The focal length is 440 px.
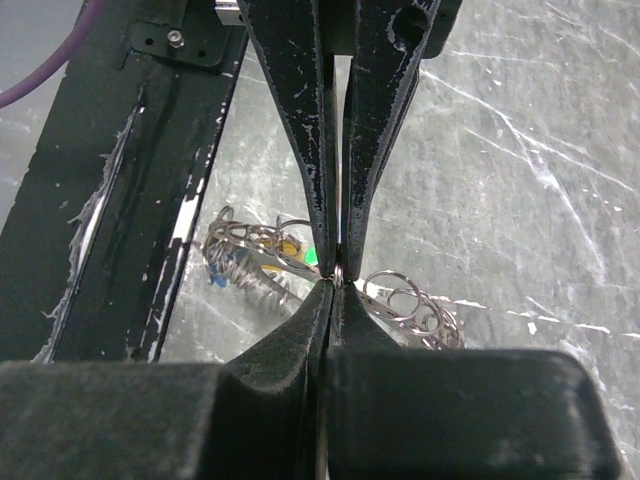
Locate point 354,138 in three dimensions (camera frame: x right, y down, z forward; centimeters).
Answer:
(0.9, -2.6, 11.2)

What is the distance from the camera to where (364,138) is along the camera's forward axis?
0.111m

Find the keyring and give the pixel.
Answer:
(400, 298)

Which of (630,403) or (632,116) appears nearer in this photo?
(630,403)

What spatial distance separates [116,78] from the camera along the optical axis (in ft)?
1.095

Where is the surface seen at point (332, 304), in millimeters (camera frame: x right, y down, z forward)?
(4, 18, 120)

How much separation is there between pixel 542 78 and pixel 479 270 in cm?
18.6

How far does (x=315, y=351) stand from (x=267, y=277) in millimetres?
223

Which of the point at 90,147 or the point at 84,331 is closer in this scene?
the point at 84,331

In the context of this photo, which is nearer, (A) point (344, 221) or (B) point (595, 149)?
(A) point (344, 221)

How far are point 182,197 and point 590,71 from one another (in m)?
0.364

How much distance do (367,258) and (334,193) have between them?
0.637ft

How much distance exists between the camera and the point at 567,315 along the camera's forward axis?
312 mm

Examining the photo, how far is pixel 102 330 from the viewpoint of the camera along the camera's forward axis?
293mm

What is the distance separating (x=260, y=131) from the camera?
33.5 cm

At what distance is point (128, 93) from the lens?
331 millimetres

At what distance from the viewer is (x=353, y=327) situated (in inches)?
3.91

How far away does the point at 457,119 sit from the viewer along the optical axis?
13.67 inches
